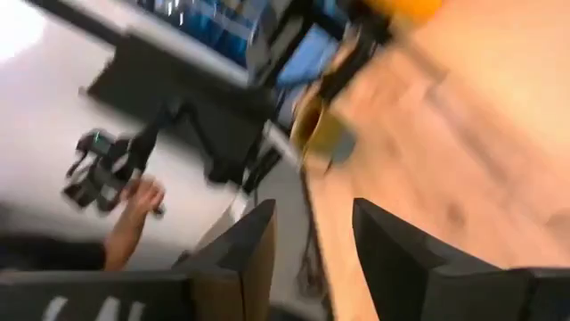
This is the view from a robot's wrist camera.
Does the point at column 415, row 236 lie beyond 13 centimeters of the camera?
No.
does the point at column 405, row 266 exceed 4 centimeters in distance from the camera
Yes.
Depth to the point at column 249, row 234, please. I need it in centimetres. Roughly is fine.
7 centimeters.
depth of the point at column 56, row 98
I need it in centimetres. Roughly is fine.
267 centimeters.
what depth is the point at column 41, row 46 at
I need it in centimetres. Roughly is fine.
269 centimeters.
